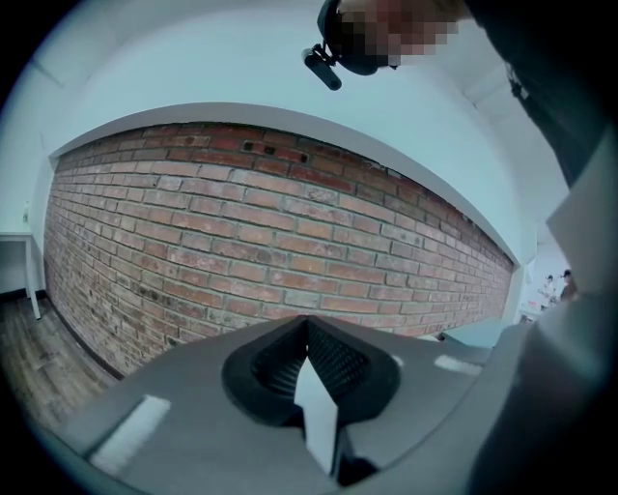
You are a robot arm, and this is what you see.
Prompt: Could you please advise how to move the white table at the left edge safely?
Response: Lift it evenly, without dragging its legs.

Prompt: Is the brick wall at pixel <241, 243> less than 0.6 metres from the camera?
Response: Yes

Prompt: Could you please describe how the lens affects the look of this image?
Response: The wide-angle lens bends straight lines into curves and leaves the corners dark.

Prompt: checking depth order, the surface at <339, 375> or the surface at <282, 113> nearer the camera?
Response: The surface at <339, 375>

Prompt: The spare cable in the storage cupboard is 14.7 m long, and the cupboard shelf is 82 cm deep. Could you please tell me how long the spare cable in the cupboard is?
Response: 14.7 m

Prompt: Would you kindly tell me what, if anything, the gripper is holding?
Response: Unclear; a pale, pointed shape shows between its fingers.

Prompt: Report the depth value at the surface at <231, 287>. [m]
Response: Approx. 0.406 metres

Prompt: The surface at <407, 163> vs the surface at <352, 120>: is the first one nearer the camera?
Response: No

